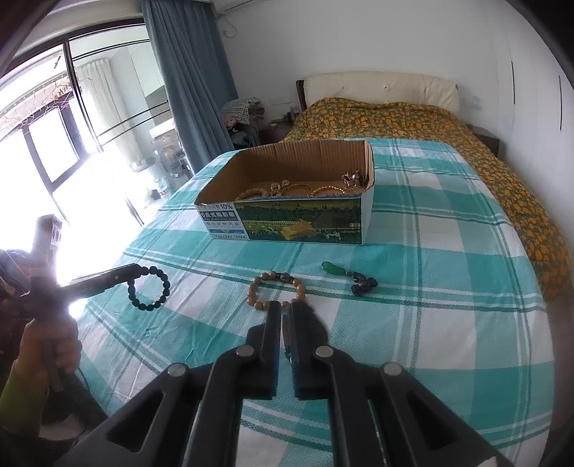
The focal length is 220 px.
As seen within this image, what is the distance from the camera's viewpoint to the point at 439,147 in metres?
0.49

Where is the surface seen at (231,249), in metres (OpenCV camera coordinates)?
(-0.086, 0.001, 0.366)

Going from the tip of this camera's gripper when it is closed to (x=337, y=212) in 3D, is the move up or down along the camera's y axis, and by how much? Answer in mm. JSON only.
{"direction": "up", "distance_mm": 83}

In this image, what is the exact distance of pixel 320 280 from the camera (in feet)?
0.91

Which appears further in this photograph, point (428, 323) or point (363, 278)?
point (363, 278)

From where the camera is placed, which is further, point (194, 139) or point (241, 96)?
point (241, 96)

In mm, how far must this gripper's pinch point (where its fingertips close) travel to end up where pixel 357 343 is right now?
126

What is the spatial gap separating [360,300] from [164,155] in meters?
2.75

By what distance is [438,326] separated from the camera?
18.8 cm

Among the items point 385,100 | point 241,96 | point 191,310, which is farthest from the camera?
point 241,96

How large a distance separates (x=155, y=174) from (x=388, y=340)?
10.279 ft

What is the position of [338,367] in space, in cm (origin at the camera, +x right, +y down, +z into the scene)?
(2.0, 4.3, 7.0)

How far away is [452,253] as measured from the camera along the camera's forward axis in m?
0.25

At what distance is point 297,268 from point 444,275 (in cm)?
20.4

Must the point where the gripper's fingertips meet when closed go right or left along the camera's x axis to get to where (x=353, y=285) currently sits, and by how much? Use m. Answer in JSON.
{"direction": "right", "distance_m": 0.083}

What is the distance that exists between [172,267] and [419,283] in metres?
0.40

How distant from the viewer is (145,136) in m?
2.29

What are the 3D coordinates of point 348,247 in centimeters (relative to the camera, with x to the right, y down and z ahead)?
(9.4, -0.1, 30.8)

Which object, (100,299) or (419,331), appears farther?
(100,299)

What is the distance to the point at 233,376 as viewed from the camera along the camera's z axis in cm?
6.6

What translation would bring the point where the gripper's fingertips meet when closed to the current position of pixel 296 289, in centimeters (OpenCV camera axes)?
(1.6, 1.3, 13.9)

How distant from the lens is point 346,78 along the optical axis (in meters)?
1.61

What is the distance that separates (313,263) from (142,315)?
0.29 m

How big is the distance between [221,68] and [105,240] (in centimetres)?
240.2

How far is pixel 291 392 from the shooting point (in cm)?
18.5

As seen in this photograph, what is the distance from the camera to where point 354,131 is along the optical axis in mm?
1516

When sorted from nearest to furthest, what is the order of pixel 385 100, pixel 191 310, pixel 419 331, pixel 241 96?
pixel 419 331
pixel 191 310
pixel 385 100
pixel 241 96
